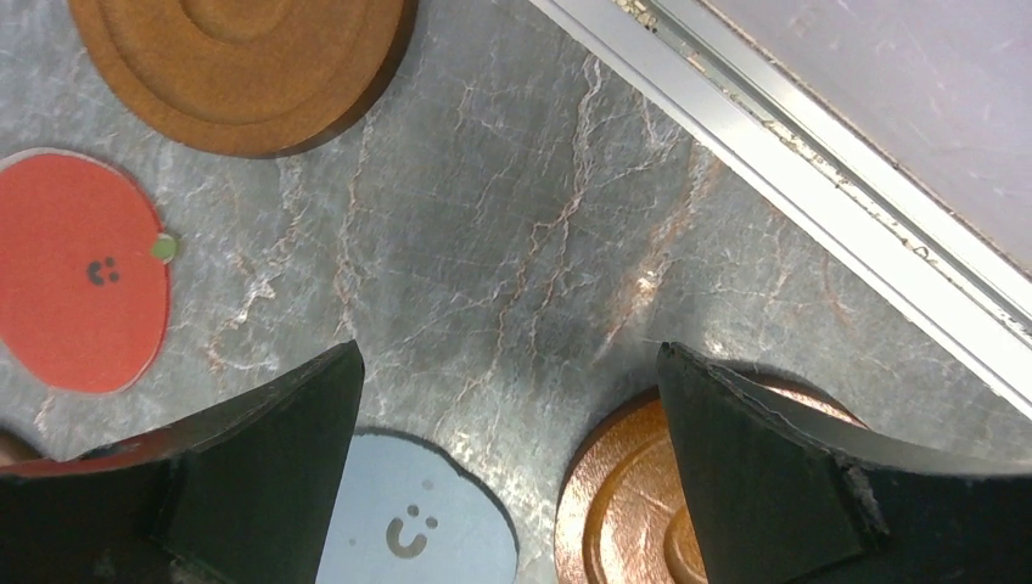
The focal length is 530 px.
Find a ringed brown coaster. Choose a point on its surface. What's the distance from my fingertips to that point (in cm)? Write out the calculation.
Where the fingertips would meet: pixel (507, 353), depth ≈ 15.0 cm
Ringed brown coaster: pixel (248, 76), depth ≈ 15.9 cm
Forward = object depth - fingertip depth = 15.9 - 15.0 = 0.9 cm
Right of the fingertips ≈ -7.9 cm
Down from the fingertips ≈ -8.3 cm
Total distance = √(forward² + right² + down²) = √(0.9² + (-7.9)² + (-8.3)²) = 11.5 cm
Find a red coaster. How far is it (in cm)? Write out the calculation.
Position in the image: (84, 279)
Edge pixels: (85, 157), (85, 392)
Size in pixels = 392 - 157 = 235 px
True size ≈ 8.5 cm
Depth = focal length × true size / size in pixels = 530 × 8.5 / 235 = 19.2 cm
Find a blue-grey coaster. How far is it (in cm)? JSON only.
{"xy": [420, 526], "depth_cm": 18.1}
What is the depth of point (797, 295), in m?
0.156
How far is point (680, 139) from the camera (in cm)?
15.4
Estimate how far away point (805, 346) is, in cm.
15.8
